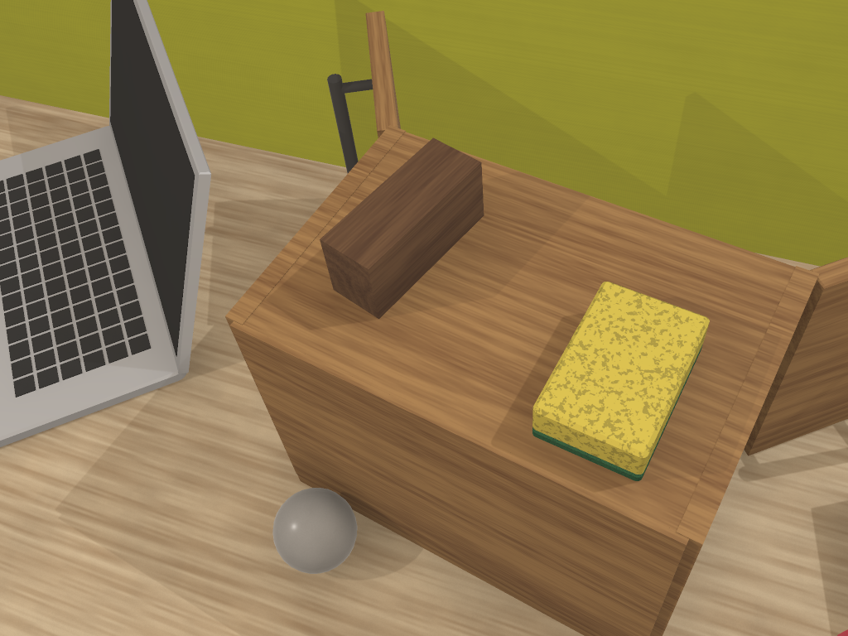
Give me the width of the block at <404, 227>, please. In m, please. Leave out the unit.
Answer:
0.055
Checking: how far is the sponge at <619, 379> from my camera right now, in m? Leave out the unit.
Answer:
0.418
how long is the sponge at <619, 379>
In m, please. Leave out the unit.
Answer:
0.089
If you measured the block at <404, 227> with a tape, what would you get along its longest side, in m? Leave out the unit.
Answer:
0.106
